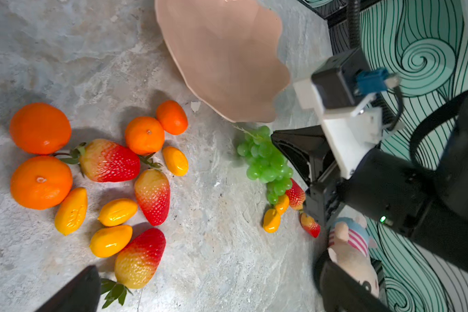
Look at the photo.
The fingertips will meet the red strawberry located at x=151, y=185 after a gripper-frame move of 0.062 m to the left, 0.063 m down and 0.142 m forward.
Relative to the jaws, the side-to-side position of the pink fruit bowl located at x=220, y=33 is 0.020 m to the right.
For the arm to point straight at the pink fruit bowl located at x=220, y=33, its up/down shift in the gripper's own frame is 0.065 m up.
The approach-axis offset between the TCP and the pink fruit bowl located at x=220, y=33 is 0.372 m.
